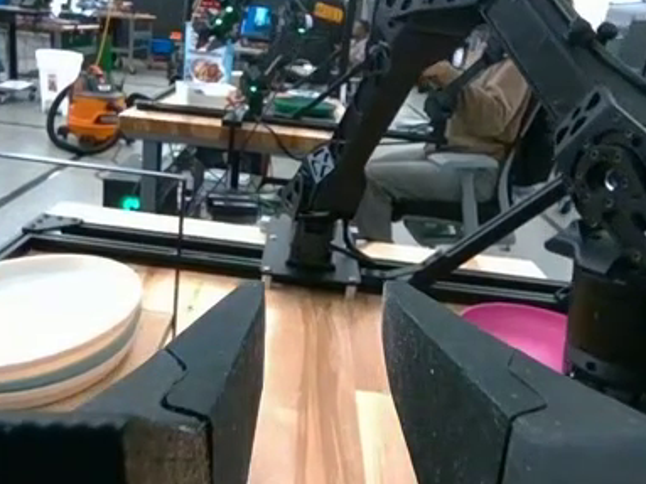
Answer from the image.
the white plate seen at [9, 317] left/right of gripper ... left
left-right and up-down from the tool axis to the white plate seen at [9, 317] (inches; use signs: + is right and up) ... [-8.9, -6.6]
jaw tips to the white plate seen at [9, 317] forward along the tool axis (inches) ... 10.8
